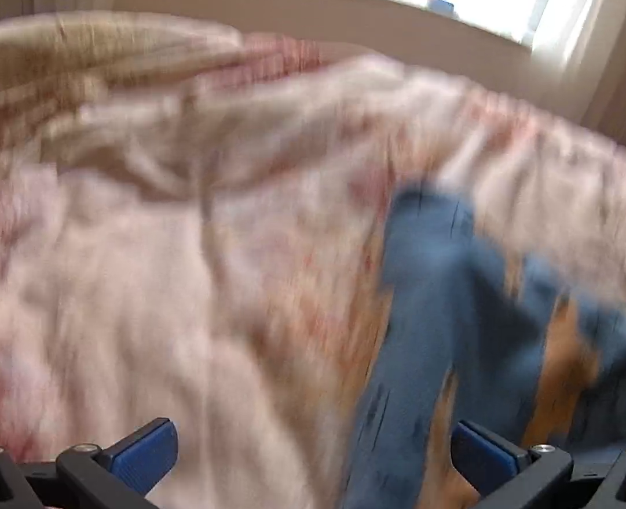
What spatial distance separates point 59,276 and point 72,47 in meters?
0.30

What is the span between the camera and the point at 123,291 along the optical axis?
0.20m

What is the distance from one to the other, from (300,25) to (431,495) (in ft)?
5.35

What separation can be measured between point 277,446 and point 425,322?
0.09 meters

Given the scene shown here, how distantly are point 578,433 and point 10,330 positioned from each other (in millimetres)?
292

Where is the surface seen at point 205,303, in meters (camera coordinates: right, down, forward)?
(-0.054, 0.024, 0.213)

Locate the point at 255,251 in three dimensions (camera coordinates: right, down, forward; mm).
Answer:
(-33, -2, 247)

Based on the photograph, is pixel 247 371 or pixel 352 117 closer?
pixel 247 371

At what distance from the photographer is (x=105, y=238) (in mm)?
234

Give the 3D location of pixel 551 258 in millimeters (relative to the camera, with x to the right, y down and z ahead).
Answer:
(187, -2, 301)

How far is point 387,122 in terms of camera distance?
1.212ft

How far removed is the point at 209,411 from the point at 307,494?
2.08 inches

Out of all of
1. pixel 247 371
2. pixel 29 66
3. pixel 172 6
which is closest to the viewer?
pixel 247 371

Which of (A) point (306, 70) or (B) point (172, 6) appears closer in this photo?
(A) point (306, 70)

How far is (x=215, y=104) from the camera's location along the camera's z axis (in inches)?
13.15

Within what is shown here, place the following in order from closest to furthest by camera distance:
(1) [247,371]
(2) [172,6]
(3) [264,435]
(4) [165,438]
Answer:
(4) [165,438] < (3) [264,435] < (1) [247,371] < (2) [172,6]

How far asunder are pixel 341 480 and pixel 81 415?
11.2 centimetres

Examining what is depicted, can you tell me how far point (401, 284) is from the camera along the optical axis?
0.704 ft

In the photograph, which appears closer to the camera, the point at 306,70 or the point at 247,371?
the point at 247,371

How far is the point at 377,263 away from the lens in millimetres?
252

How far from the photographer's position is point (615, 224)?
364 mm

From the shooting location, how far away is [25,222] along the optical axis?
0.23 meters

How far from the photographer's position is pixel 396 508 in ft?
0.47
